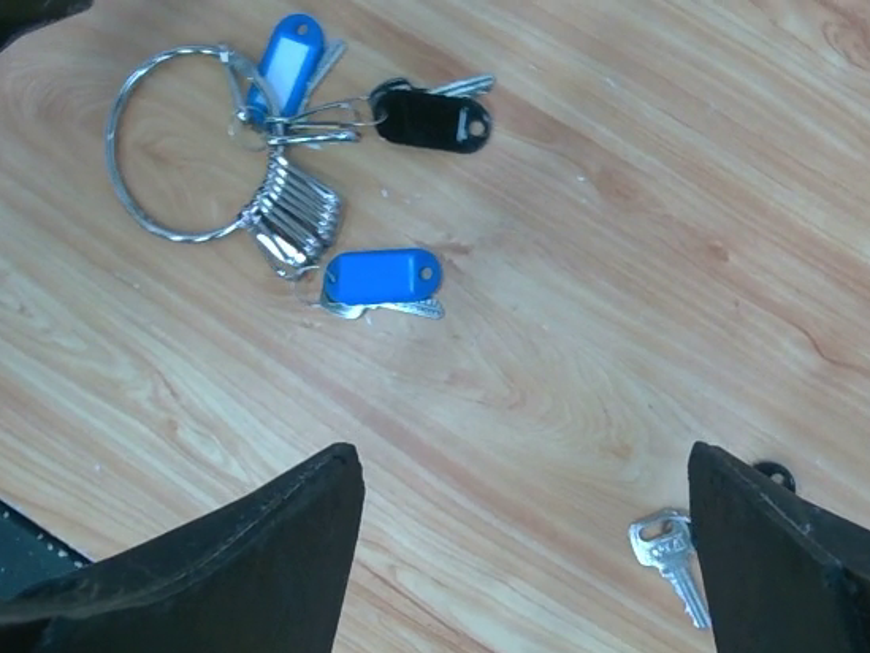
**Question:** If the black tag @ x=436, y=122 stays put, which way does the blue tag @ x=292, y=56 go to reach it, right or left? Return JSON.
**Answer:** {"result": "right"}

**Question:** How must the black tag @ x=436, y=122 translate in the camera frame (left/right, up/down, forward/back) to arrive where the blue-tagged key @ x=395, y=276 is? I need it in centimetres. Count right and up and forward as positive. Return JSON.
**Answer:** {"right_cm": -1.7, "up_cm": -6.3, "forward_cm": 0.3}

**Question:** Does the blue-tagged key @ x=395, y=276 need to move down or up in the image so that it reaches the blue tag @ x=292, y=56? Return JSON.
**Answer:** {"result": "up"}

